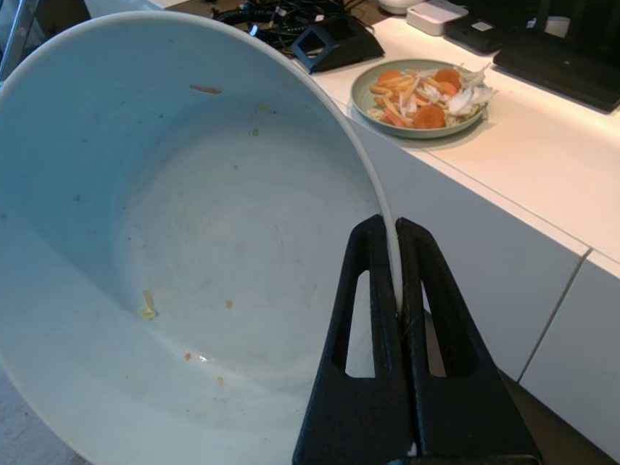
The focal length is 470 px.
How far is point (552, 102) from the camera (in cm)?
68.7
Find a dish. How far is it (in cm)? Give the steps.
Location: (420, 99)
Edge pixels: (352, 99), (489, 99)
Size in the image = 489 − 352 = 137 px
True size ≈ 19.3 cm
Depth = focal length × true size / size in the image = 470 × 19.3 / 137 = 66.2 cm
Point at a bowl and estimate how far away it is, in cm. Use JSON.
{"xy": [362, 99], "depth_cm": 67.9}
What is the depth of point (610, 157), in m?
0.60
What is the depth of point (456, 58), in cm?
78.2
